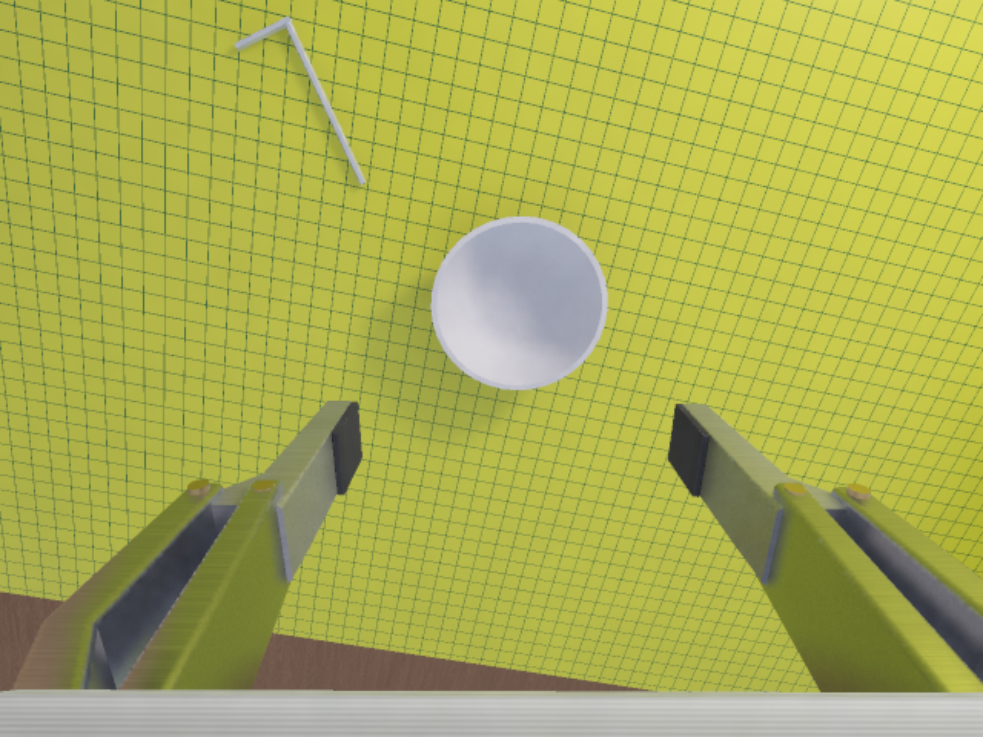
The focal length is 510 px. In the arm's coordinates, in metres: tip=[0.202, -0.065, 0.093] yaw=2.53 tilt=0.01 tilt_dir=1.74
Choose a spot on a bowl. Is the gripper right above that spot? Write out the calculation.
Bowl: at (519, 303)
Going straight down, the gripper lands at: (503, 330)
Gap right in the image: about 0.009 m
Gap up in the image: about 0.016 m
Image right, in the arm's axes = (cos(yaw), sin(yaw)) = (cos(2.53), sin(2.53)) = (-0.819, 0.574)
Image up, in the arm's axes = (-sin(yaw), cos(yaw)) = (-0.574, -0.819)
Move = gap right * image right + gap up * image up = 0.009 * (-0.819, 0.574) + 0.016 * (-0.574, -0.819) = (-0.017, -0.008) m
Target = tip + move = (0.202, -0.065) + (-0.017, -0.008) = (0.185, -0.073) m
Distance to move = sqrt((-0.017)^2 + (-0.008)^2) = 0.019 m
Lined up (within 0.02 m)? 0.019 < 0.02, so yes
